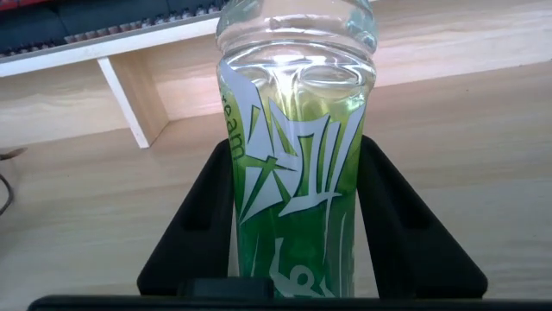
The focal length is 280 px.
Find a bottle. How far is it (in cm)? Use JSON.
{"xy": [296, 44], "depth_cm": 9.0}
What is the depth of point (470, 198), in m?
0.262
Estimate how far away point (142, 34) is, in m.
0.395
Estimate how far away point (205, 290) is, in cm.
5.8
